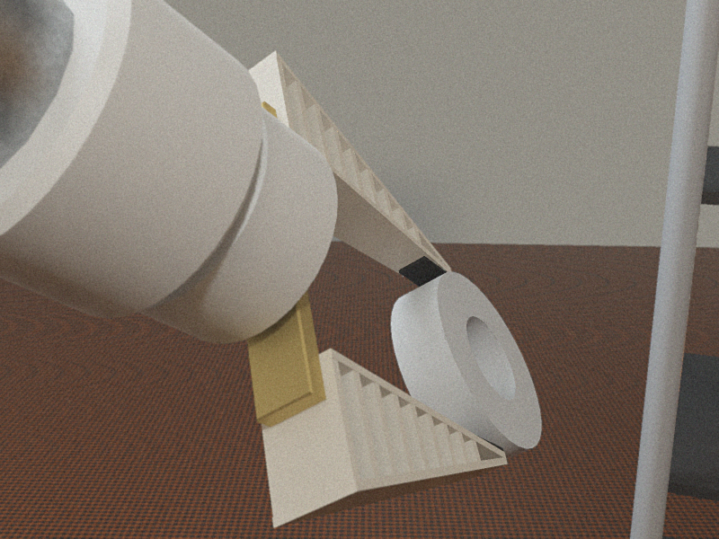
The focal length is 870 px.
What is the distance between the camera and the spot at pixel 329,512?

0.21 m

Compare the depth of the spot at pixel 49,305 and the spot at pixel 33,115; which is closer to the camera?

the spot at pixel 33,115

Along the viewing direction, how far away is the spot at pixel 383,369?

2.54 m

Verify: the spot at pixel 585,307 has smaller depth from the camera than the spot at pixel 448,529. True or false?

false

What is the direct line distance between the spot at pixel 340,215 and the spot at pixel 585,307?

3.01 m

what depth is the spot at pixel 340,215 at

0.28 m

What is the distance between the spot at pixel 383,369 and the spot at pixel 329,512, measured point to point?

2.35 m

